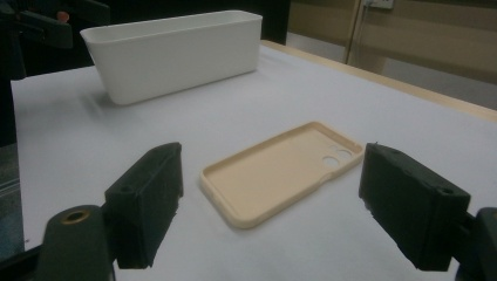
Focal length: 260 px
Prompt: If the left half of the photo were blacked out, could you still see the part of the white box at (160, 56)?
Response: No.

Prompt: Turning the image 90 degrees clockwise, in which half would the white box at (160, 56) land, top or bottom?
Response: Top.

